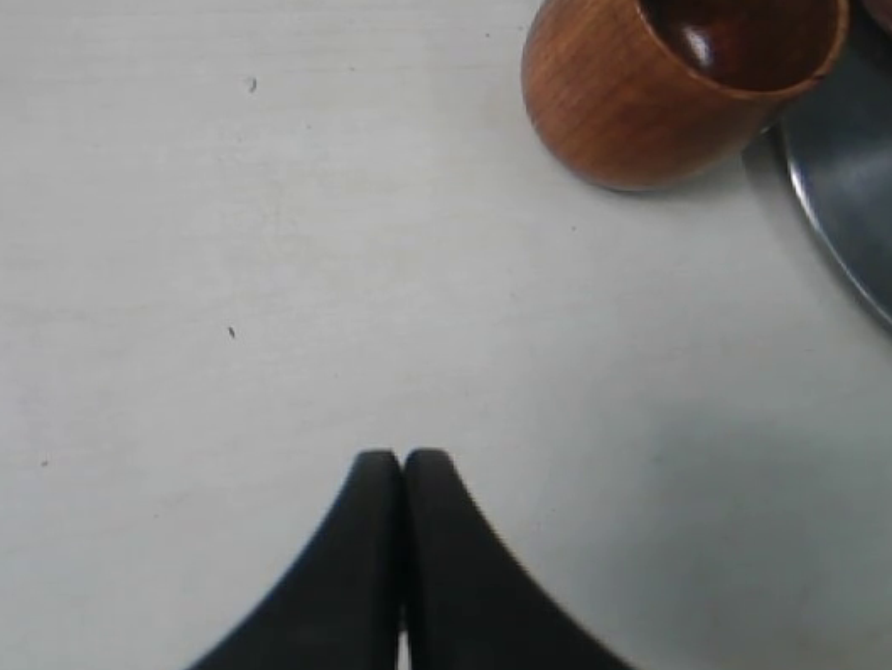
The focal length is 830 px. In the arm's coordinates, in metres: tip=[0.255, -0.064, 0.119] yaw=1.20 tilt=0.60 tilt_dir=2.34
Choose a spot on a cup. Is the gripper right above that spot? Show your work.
Cup: pixel (655, 76)
Going straight down, the gripper lands at: (278, 479)
Offset right in the picture ≈ 0.084 m
Offset up in the picture ≈ 0.102 m
Picture right, in the arm's axes = (cos(yaw), sin(yaw)) = (cos(1.20), sin(1.20)) = (0.362, 0.932)
Picture up, in the arm's axes = (-sin(yaw), cos(yaw)) = (-0.932, 0.362)
Move = offset right * picture right + offset up * picture up = 0.084 * (0.362, 0.932) + 0.102 * (-0.932, 0.362) = (-0.065, 0.115) m
Goal = tip + move = (0.255, -0.064) + (-0.065, 0.115) = (0.190, 0.051) m
Length of the move = sqrt((-0.065)^2 + 0.115^2) = 0.132 m
Lined up (within 0.02 m)? 0.132 >= 0.02, so no
